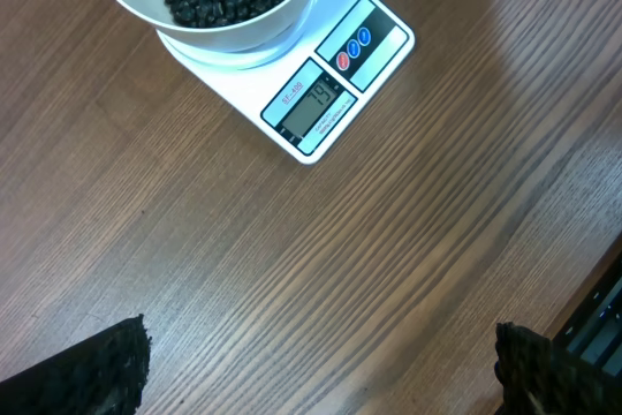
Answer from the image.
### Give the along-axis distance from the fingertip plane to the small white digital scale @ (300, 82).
26 cm.

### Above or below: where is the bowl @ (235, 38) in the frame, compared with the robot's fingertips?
Above.

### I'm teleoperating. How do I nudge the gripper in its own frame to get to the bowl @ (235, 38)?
Left: 7 cm, up: 6 cm, forward: 21 cm.

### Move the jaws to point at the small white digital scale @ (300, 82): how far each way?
Left: 3 cm, up: 3 cm.

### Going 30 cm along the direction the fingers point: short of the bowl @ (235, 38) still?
No.

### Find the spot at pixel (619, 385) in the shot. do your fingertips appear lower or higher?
Higher.

